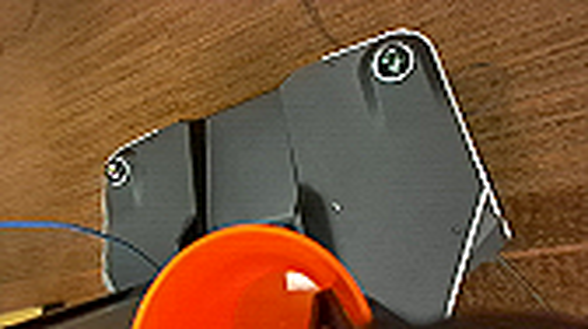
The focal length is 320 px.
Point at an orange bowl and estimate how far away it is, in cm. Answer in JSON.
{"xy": [236, 271], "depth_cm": 15.2}
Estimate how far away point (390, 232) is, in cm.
39.9
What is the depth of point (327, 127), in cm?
46.3
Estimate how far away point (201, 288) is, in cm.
14.3
